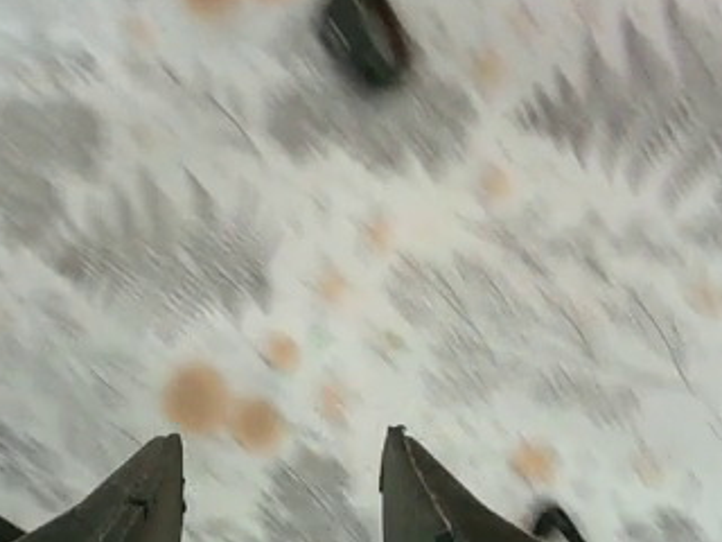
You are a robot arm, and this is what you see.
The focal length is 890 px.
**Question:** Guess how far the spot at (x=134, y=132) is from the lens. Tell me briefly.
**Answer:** Its depth is about 526 mm.

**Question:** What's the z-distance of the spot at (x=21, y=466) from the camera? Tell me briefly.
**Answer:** About 506 mm.

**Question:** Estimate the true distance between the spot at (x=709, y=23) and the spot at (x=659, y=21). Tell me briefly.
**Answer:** The distance is about 21 mm.

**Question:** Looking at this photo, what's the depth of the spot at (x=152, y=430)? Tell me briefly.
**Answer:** Around 478 mm.

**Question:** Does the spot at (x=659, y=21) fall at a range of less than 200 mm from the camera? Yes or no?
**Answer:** no

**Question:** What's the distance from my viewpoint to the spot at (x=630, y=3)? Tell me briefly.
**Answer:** The spot at (x=630, y=3) sits about 430 mm away.

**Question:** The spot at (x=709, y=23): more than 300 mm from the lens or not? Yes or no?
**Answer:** yes

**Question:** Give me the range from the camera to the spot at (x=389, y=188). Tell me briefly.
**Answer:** It's about 456 mm away.

